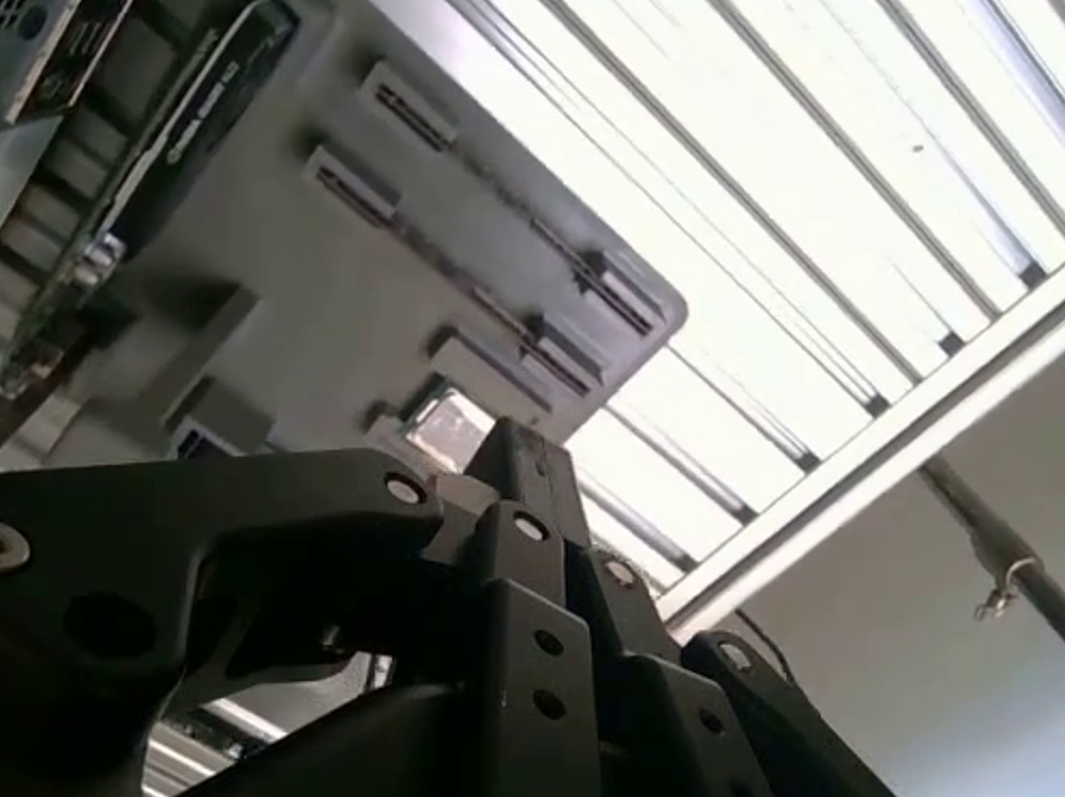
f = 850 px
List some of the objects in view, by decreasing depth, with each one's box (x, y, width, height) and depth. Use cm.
1. small silver metal part: [975, 557, 64, 64], 54.1 cm
2. small silver metal part: [73, 261, 28, 30], 28.2 cm
3. small silver metal part: [386, 476, 38, 30], 11.3 cm

